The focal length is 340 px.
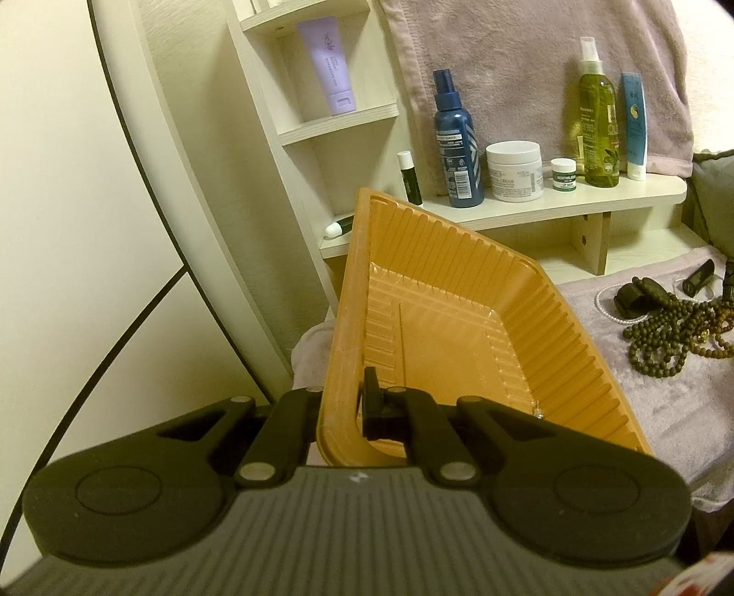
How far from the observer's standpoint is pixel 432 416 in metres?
0.080

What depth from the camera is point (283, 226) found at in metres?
0.463

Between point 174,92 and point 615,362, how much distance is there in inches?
23.13

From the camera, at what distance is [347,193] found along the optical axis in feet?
1.372

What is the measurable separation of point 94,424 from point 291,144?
356 millimetres

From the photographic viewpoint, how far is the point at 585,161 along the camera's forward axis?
1.047 ft

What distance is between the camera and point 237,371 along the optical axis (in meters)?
0.529

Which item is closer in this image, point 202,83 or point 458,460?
point 458,460

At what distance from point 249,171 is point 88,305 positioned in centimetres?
26.4

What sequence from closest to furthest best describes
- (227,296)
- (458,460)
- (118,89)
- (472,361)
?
(458,460) < (472,361) < (118,89) < (227,296)

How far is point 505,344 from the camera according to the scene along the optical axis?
0.969 feet

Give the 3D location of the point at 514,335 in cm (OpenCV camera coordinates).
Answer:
(14.8, 4.3, 29.9)

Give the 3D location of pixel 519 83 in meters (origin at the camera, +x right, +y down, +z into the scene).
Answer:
(0.180, -0.233, 0.300)

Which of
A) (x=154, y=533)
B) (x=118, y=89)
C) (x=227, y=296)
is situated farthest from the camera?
(x=227, y=296)

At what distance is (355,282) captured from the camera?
16.1cm

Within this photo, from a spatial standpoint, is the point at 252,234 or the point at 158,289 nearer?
the point at 158,289

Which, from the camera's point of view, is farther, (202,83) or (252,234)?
(252,234)

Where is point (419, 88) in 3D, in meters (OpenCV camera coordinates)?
(0.066, -0.222, 0.322)

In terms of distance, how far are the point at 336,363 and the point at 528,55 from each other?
1.261ft

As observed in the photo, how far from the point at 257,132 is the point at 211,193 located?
4.39 inches

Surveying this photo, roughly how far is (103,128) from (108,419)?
13.33 inches

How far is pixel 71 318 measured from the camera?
24.9cm

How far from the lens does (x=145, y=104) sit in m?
0.320
